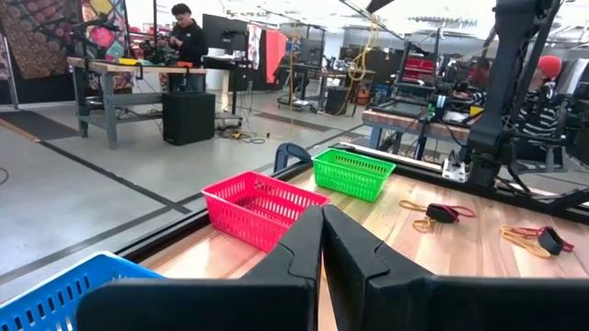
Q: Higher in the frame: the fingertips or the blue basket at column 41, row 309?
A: the fingertips
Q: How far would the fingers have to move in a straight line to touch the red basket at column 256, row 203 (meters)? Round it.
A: 0.39
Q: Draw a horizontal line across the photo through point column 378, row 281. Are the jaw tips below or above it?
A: above
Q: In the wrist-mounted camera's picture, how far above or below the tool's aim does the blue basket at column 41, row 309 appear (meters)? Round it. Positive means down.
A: 0.12
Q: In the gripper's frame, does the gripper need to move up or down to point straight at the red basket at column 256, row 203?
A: down
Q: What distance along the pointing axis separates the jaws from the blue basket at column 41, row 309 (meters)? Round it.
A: 0.08
